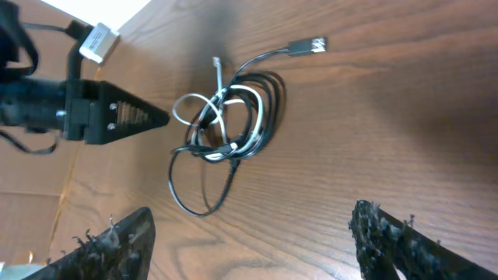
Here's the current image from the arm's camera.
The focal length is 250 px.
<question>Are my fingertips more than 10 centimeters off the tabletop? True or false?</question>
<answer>True</answer>
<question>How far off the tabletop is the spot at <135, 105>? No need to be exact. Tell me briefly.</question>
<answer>Its height is 11 centimeters.</answer>
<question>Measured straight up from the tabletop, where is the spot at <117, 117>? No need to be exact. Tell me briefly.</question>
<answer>It's 13 centimeters up.</answer>
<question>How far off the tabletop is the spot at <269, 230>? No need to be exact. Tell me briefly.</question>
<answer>Its height is 0 centimeters.</answer>
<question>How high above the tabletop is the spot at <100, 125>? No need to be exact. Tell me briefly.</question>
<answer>It's 14 centimeters up.</answer>
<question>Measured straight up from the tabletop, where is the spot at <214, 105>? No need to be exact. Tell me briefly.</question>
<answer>Its height is 2 centimeters.</answer>
